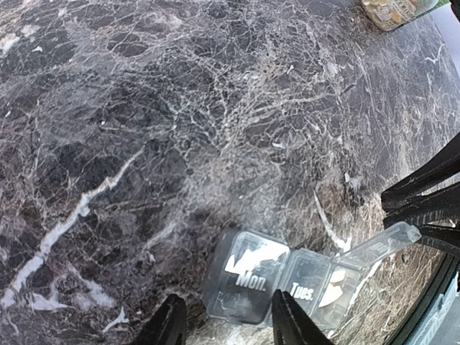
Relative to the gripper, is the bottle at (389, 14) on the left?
No.
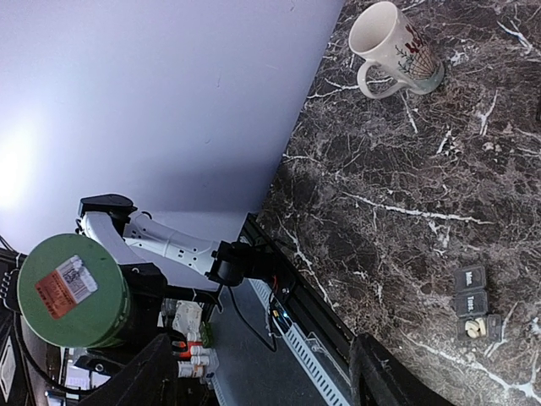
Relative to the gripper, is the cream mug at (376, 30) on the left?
No.
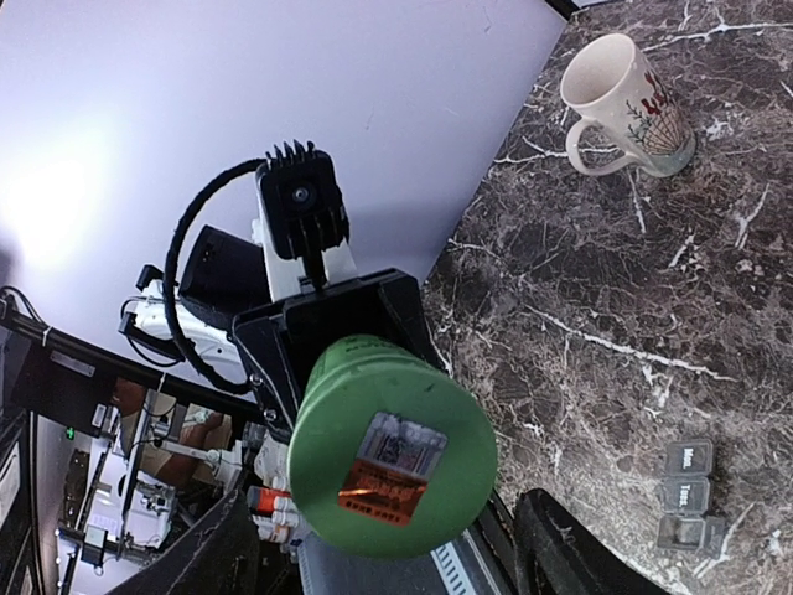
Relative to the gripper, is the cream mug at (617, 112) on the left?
No.
